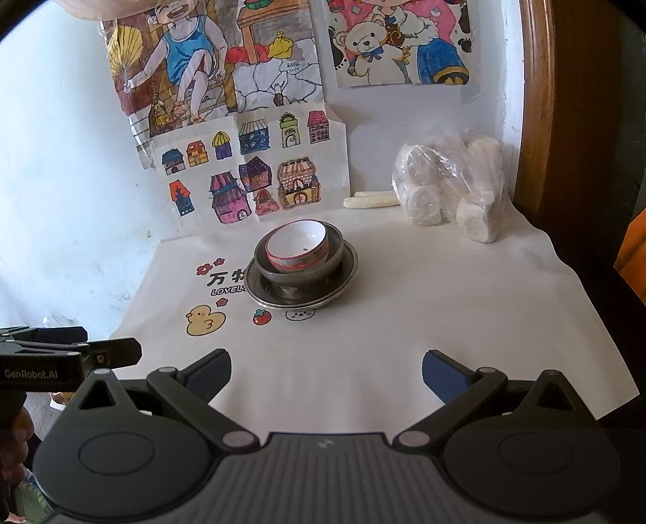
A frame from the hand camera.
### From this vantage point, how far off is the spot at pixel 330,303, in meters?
0.408

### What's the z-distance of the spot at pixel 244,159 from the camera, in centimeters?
51.5

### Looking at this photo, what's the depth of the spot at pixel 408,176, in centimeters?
46.6

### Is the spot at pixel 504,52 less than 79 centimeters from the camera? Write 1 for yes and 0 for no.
1

